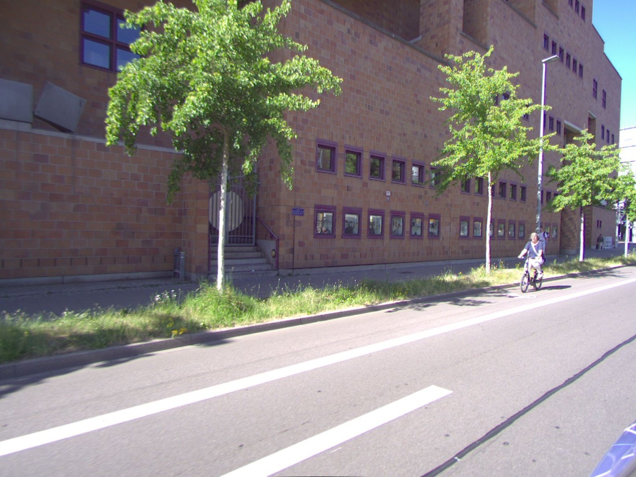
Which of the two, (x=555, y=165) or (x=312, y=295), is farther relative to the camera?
(x=555, y=165)

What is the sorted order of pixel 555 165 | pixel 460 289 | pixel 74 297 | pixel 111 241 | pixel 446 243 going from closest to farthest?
pixel 74 297, pixel 111 241, pixel 460 289, pixel 446 243, pixel 555 165

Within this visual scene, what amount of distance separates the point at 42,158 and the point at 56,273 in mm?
2472

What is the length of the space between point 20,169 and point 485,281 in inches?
480

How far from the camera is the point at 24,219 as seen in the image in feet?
27.9

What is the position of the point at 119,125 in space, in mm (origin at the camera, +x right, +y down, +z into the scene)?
(-2949, -1631, 5897)

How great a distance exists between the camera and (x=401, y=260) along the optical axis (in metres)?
15.0

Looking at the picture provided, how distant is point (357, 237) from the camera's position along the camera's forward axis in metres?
13.5

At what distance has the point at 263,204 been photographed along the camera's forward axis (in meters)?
12.2

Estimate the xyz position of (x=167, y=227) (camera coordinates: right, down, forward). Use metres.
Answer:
(-3.94, -0.28, 10.39)

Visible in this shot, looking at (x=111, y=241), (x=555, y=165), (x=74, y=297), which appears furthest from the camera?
(x=555, y=165)

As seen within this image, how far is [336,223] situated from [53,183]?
7680 millimetres

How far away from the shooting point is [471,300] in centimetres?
931

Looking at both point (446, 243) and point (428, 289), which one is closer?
point (428, 289)

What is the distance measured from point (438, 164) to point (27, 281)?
12.3m

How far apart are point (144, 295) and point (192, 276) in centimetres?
230

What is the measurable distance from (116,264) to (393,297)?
669cm

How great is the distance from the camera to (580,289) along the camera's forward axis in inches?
450

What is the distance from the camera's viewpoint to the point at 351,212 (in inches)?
523

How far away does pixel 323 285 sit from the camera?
32.9 ft

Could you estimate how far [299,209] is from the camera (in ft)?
39.1

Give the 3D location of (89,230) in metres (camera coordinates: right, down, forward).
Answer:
(-5.34, -0.19, 9.30)

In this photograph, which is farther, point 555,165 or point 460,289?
point 555,165
